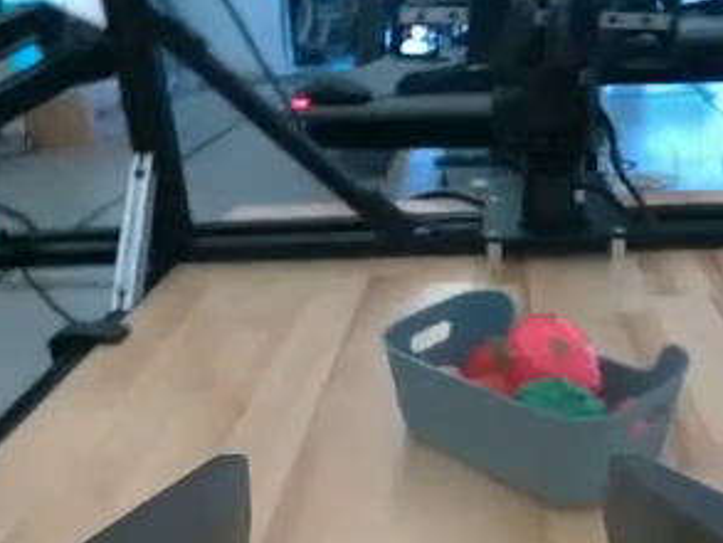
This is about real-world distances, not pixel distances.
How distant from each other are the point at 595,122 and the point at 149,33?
1.279 ft

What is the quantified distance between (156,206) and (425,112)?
456mm

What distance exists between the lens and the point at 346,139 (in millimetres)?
1138

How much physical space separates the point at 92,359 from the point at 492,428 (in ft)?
1.099

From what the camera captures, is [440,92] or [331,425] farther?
[440,92]

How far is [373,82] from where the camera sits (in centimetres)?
118.9

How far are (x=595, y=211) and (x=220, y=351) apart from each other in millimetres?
370

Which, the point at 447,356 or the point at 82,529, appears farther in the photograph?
the point at 447,356

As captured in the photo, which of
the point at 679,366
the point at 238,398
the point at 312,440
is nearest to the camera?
the point at 679,366

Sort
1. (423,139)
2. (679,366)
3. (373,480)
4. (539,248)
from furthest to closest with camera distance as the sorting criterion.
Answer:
(423,139), (539,248), (373,480), (679,366)

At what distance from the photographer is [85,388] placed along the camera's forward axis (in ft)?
1.830

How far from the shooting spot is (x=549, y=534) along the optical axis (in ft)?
1.229

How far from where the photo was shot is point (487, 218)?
2.429 ft

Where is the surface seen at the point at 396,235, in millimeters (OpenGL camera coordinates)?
(32, 32, -750)

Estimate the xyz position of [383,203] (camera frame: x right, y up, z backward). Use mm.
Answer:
(20, 61, -744)

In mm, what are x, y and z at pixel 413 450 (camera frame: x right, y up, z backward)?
(29, -102, -450)

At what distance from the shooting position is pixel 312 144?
732 millimetres

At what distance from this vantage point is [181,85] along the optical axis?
811 mm

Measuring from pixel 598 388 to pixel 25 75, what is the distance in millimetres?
696

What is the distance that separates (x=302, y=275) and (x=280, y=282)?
0.87 inches

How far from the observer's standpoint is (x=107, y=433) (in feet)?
1.630

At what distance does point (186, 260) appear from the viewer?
784mm

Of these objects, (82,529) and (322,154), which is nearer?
(82,529)
